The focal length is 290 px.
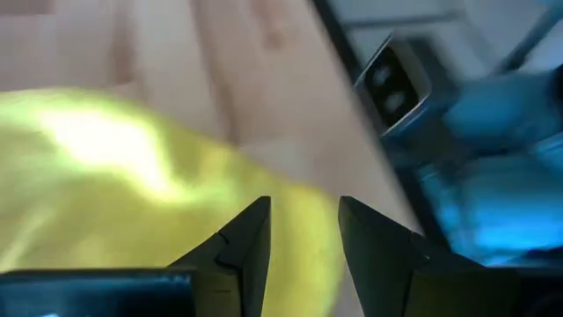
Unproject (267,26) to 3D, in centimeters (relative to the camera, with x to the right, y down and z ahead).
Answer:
(-1.2, -10.1, 21.3)

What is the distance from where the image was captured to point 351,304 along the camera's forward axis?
0.143m

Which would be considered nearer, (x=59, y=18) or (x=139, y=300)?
(x=139, y=300)

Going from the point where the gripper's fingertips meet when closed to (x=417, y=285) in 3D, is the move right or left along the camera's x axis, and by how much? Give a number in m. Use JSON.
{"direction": "right", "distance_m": 0.017}

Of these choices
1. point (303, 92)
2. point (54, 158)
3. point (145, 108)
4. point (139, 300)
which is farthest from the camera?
point (303, 92)

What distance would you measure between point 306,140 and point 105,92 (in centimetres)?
12.4

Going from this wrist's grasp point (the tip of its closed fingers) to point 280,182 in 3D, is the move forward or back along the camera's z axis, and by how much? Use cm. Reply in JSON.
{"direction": "forward", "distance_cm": 5.4}

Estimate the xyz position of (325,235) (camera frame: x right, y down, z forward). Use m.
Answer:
(0.023, 0.041, 0.156)

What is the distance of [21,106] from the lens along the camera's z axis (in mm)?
155

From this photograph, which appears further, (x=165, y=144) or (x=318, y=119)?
(x=318, y=119)

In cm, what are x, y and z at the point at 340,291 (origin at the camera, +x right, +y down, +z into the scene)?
(2.9, 6.6, 14.5)

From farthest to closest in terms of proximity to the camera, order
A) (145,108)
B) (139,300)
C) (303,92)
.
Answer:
(303,92), (145,108), (139,300)

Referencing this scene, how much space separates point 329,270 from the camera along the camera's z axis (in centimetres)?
14.8

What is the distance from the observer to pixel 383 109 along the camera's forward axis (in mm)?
171

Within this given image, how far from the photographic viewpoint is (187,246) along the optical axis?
14.1cm

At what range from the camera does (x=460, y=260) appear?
62 millimetres

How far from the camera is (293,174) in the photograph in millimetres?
167

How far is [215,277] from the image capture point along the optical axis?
0.139ft

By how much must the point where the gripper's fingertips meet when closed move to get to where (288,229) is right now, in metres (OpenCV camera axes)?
(-0.007, 0.018, 0.044)

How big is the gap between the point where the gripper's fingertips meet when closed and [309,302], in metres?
0.060

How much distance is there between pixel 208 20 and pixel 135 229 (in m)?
0.152

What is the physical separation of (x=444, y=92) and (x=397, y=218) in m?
0.075

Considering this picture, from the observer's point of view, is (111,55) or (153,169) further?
(111,55)

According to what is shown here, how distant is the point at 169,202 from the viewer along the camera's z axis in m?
0.148

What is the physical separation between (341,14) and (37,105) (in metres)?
0.222

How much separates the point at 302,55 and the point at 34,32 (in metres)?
0.172

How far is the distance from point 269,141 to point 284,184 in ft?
0.094
